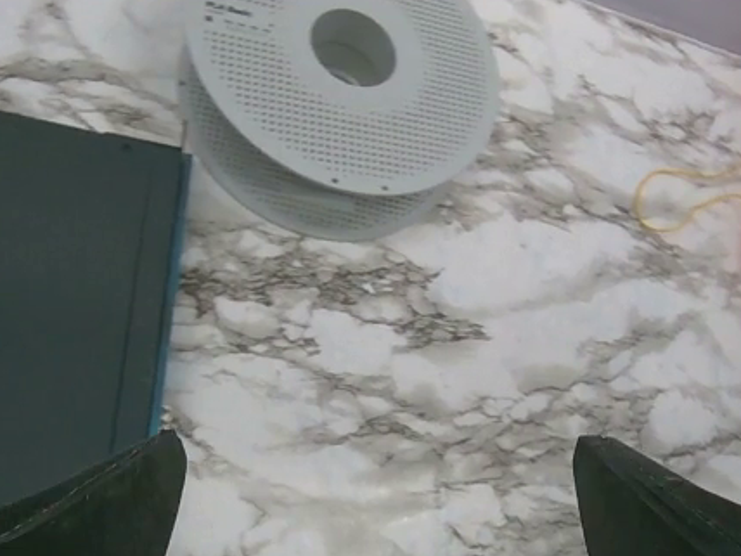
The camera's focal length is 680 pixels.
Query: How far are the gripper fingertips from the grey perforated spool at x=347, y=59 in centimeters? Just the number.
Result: 37.6
